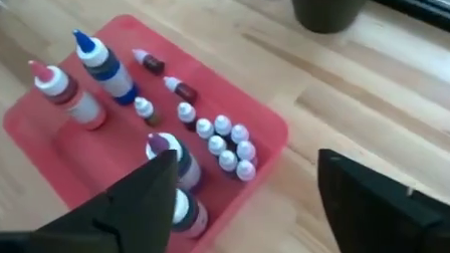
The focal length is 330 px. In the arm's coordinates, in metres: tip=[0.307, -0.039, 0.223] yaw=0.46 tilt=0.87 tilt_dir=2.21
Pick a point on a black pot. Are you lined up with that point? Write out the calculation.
Black pot: at (329, 1)
Going straight down, the gripper lands at: (282, 238)
Gap right in the image ≈ 0.073 m
Gap up in the image ≈ 0.223 m
Image right, in the arm's axes = (cos(yaw), sin(yaw)) = (cos(0.46), sin(0.46)) = (0.896, 0.444)
Image up, in the arm's axes = (-sin(yaw), cos(yaw)) = (-0.444, 0.896)
Move = gap right × image right + gap up × image up = 0.073 × (0.896, 0.444) + 0.223 × (-0.444, 0.896) = (-0.034, 0.232) m
Target = tip + move = (0.307, -0.039) + (-0.034, 0.232) = (0.273, 0.193) m
Length of the move = √((-0.034)² + 0.232²) = 0.234 m
Lined up (within 0.02 m)? 0.234 ≥ 0.02, so no
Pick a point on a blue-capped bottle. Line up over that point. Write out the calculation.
Blue-capped bottle: at (106, 69)
Going straight down, the gripper lands at: (282, 238)
Gap right in the image ≈ -0.165 m
Gap up in the image ≈ 0.162 m
Image right, in the arm's axes = (cos(yaw), sin(yaw)) = (cos(0.46), sin(0.46)) = (0.896, 0.444)
Image up, in the arm's axes = (-sin(yaw), cos(yaw)) = (-0.444, 0.896)
Move = gap right × image right + gap up × image up = -0.165 × (0.896, 0.444) + 0.162 × (-0.444, 0.896) = (-0.220, 0.072) m
Target = tip + move = (0.307, -0.039) + (-0.220, 0.072) = (0.087, 0.033) m
Length of the move = √((-0.220)² + 0.072²) = 0.231 m
Lined up to begin with (within 0.02 m)? 0.231 ≥ 0.02, so no
